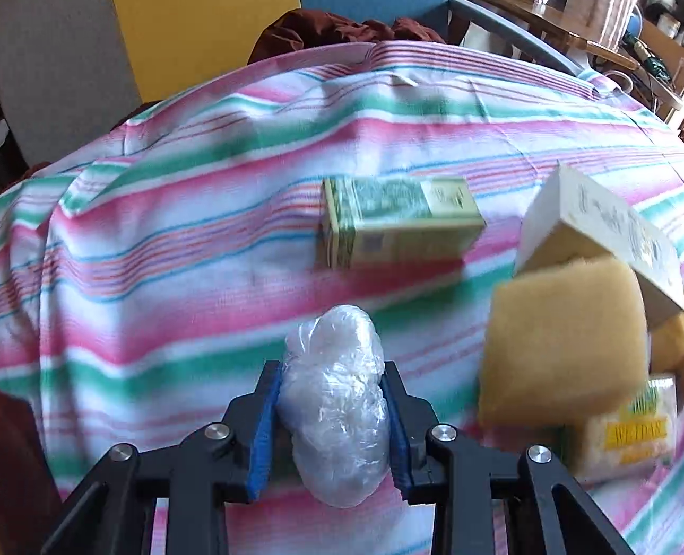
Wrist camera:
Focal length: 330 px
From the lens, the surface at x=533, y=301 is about 0.111 meters away.
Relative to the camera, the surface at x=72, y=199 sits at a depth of 0.171 meters.
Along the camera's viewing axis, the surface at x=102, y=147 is 0.246 meters out.
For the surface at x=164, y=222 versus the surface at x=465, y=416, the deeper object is the surface at x=164, y=222.
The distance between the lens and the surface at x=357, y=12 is 0.546 meters.
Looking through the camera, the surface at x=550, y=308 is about 0.105 meters away.
